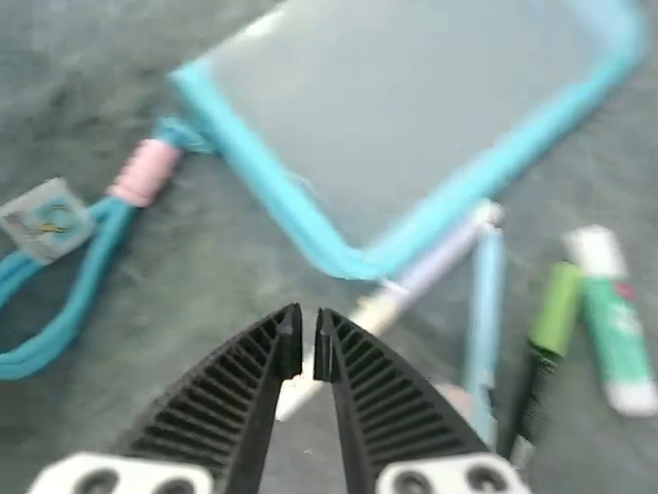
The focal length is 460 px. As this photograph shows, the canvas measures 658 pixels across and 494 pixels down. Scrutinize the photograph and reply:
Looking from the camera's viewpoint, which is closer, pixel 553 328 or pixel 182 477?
pixel 182 477

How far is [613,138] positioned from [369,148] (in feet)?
0.426

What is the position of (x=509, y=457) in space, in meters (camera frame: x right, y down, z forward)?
(0.076, 0.094, 0.208)

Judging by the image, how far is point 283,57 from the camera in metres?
0.233

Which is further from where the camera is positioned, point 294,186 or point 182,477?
point 294,186

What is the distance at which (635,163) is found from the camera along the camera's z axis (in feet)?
0.797

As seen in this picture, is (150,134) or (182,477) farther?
(150,134)

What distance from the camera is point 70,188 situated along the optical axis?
21.0 centimetres

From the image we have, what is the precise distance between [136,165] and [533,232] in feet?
0.624

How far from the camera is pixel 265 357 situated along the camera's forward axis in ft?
0.358

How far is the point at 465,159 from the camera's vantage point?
233mm

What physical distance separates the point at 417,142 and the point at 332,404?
0.132 m

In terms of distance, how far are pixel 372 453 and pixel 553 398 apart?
0.554ft

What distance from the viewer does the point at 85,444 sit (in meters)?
0.195

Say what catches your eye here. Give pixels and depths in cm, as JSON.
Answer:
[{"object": "glue stick", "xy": [616, 334], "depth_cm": 21.4}, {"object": "green marker", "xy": [550, 310], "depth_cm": 22.0}, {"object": "blue pen", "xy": [484, 298], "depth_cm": 21.8}, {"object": "white pen", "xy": [423, 278], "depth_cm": 21.4}]

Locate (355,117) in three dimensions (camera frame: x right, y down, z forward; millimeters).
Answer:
(8, -65, 231)

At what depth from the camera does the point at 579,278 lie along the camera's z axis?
0.740ft

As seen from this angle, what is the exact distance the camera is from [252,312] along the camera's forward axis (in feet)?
0.688
